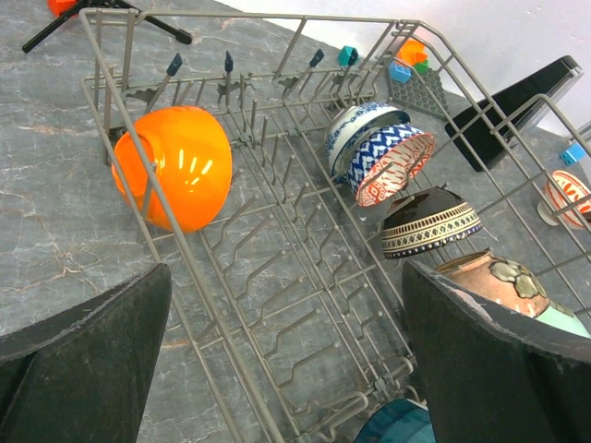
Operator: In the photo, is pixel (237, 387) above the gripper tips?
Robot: No.
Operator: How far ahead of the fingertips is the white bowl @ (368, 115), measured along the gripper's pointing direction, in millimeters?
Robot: 297 millimeters.
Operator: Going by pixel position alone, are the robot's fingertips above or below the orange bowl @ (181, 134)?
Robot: In the photo, the robot's fingertips are below the orange bowl @ (181, 134).
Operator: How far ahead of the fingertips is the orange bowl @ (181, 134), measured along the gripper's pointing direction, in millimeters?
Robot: 185 millimeters.
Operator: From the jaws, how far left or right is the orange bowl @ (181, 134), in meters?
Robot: Maybe 0.086 meters to the left.
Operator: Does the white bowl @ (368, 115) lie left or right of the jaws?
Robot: Should be right.
